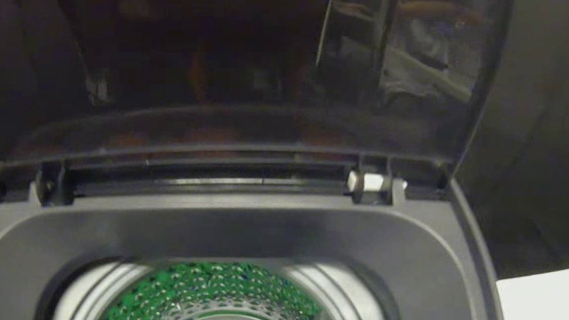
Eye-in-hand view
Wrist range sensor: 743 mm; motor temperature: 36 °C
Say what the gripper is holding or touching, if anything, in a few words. Nothing that can be seen
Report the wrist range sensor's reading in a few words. 743 mm
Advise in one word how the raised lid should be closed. Gently
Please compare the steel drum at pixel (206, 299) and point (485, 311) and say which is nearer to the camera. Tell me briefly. Point (485, 311) is closer to the camera.
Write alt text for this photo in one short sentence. An open top-loading washing machine with a dark, glossy lid and a green-looking interior.
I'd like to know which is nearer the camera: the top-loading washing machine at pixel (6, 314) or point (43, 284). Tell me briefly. The nearer one is the top-loading washing machine at pixel (6, 314).
